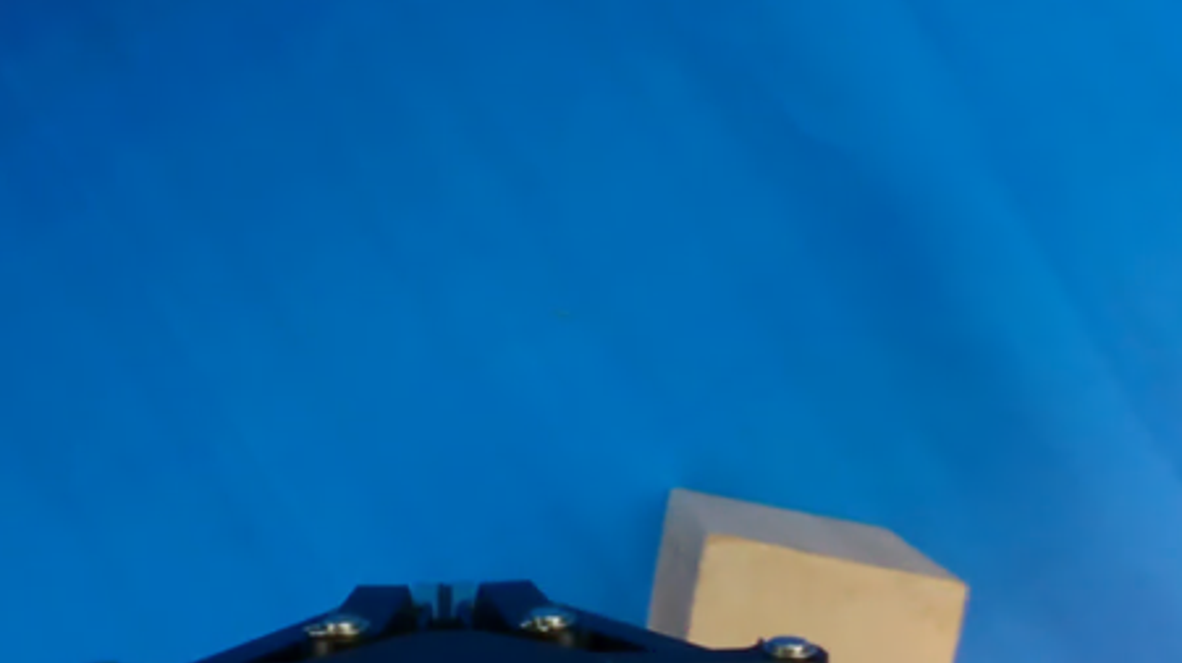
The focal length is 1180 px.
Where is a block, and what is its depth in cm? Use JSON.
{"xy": [771, 572], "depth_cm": 26.7}
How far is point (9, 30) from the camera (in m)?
0.336
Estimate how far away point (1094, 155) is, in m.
0.318
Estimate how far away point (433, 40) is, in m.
0.328
